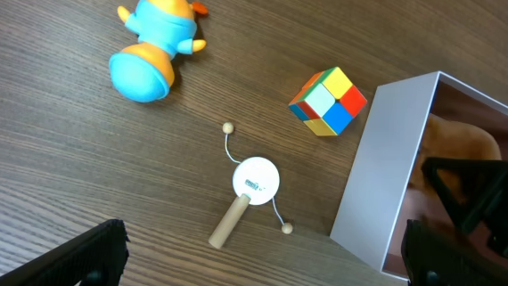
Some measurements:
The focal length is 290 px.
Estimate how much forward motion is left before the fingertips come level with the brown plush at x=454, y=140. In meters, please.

0.207 m

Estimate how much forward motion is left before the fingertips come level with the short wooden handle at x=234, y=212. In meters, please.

0.155 m

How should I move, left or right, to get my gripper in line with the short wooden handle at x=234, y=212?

left

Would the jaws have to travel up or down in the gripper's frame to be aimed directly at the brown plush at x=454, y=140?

down

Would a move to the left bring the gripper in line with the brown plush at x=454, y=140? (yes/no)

no

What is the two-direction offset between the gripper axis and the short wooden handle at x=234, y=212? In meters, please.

0.031 m to the left, 0.130 m down

